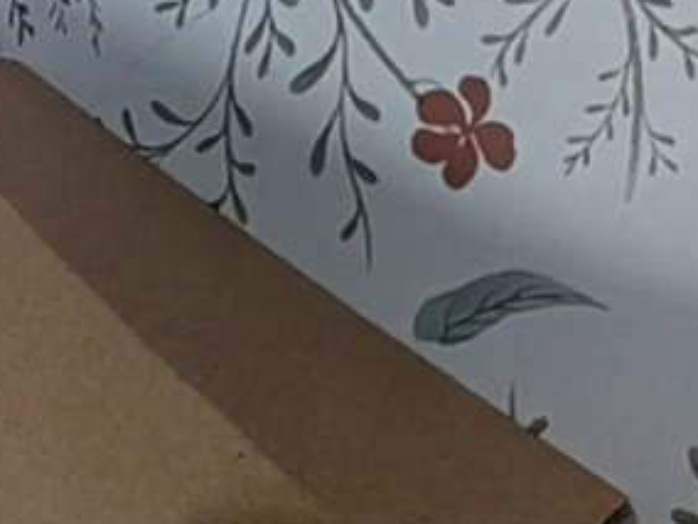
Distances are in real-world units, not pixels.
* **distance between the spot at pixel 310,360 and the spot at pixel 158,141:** 7.3 centimeters
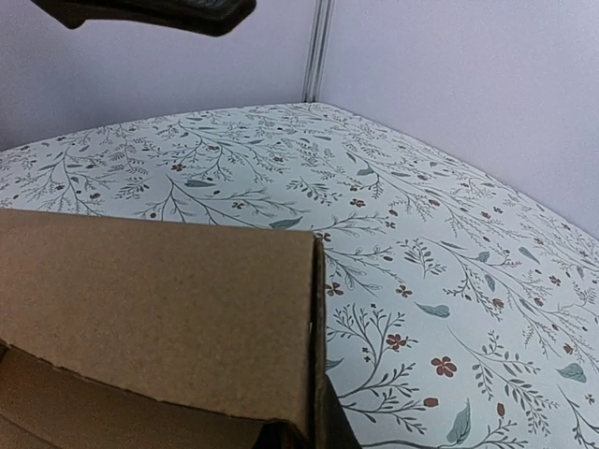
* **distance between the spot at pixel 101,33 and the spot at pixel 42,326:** 56.8 centimeters
